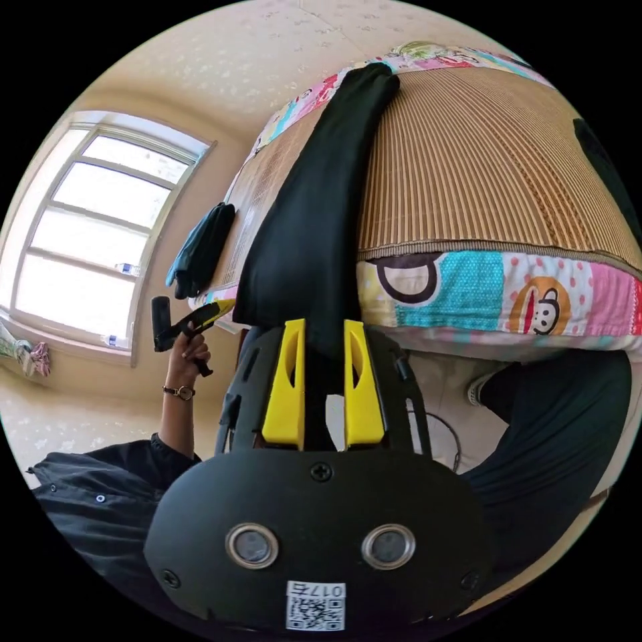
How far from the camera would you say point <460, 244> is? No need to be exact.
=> Somewhere near 15 cm.
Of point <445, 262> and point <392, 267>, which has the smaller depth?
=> Pretty sure it's point <445, 262>.
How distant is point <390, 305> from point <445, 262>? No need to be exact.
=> ~8 cm
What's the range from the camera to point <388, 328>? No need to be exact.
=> Its depth is about 23 cm.
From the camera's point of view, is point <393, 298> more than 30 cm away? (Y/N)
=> N
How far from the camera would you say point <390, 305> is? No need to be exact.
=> Estimated at 21 cm.
